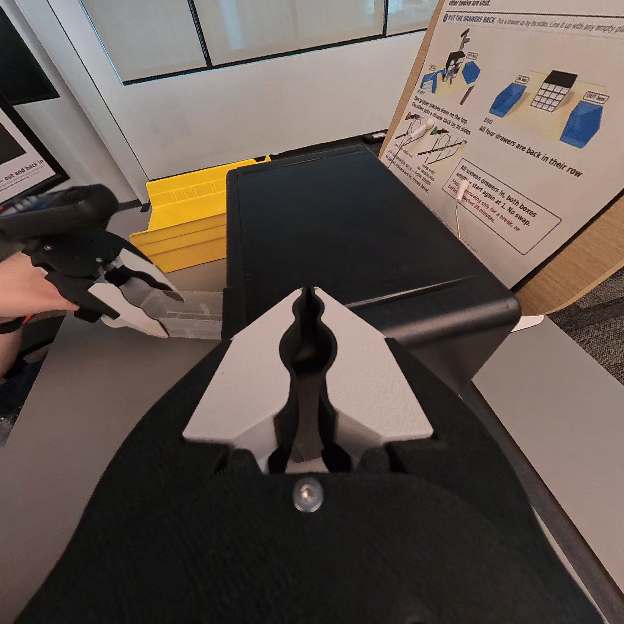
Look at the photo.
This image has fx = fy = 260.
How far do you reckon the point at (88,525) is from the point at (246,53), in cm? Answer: 307.7cm
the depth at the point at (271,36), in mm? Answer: 2137mm
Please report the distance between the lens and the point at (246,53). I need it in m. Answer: 2.165m
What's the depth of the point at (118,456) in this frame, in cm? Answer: 6.0cm
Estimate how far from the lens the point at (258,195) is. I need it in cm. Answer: 24.4cm
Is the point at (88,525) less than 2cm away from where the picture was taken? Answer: no
